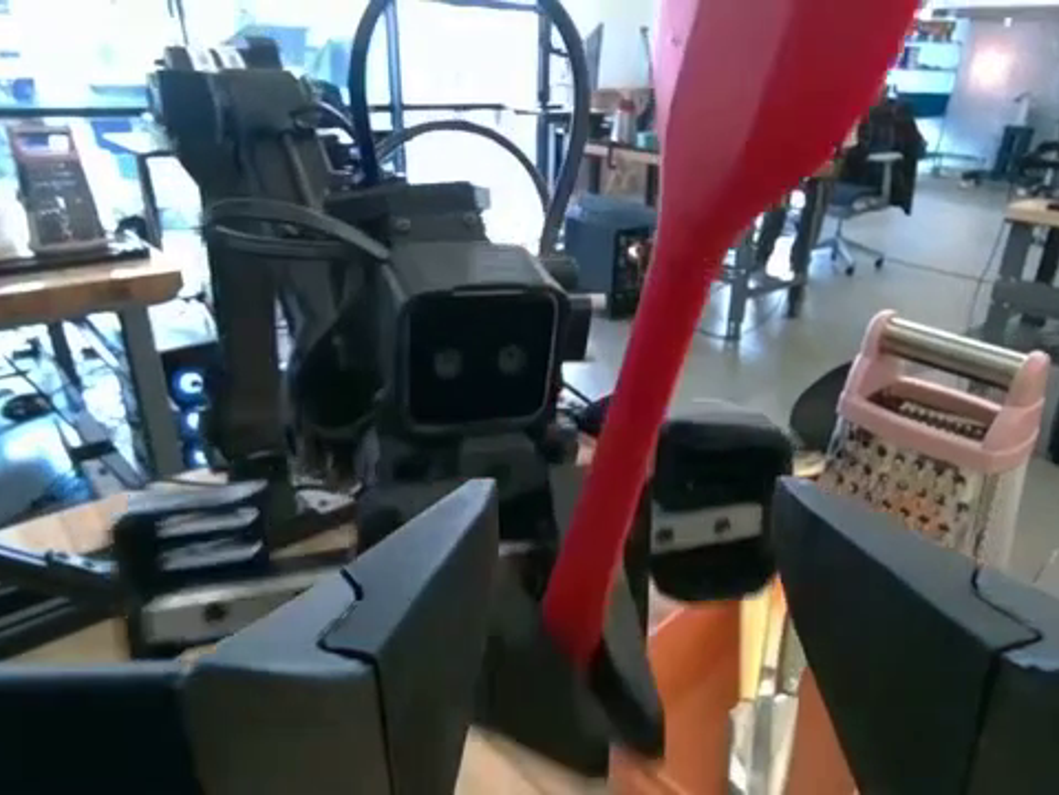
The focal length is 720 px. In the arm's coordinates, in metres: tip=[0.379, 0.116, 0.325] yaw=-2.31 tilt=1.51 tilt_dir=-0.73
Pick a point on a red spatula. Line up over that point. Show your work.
Red spatula: at (755, 133)
Going straight down, the gripper lands at: (649, 737)
Gap right in the picture ≈ 0.012 m
Gap up in the picture ≈ 0.005 m
Picture right, in the arm's axes = (cos(yaw), sin(yaw)) = (cos(-2.31), sin(-2.31)) = (-0.674, -0.739)
Picture up, in the arm's axes = (-sin(yaw), cos(yaw)) = (0.739, -0.674)
Move = gap right × picture right + gap up × picture up = 0.012 × (-0.674, -0.739) + 0.005 × (0.739, -0.674) = (-0.004, -0.012) m
New position = tip + move = (0.379, 0.116) + (-0.004, -0.012) = (0.375, 0.104) m
Length of the move = √((-0.004)² + (-0.012)²) = 0.013 m
Lined up already (within 0.02 m)? 0.013 < 0.02, so yes
